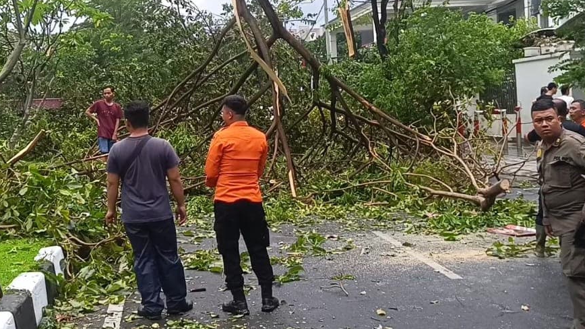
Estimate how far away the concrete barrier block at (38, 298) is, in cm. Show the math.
Edges: (10, 282), (41, 320)
True size ~ 34.8 cm
Size in pixels = sqrt((41 - 10)**2 + (320 - 282)**2) = 49 px
Focal length ~ 720 px
Distance from the camera = focal length * true size / size in pixels = 720 * 34.8 / 49 = 511.3 cm
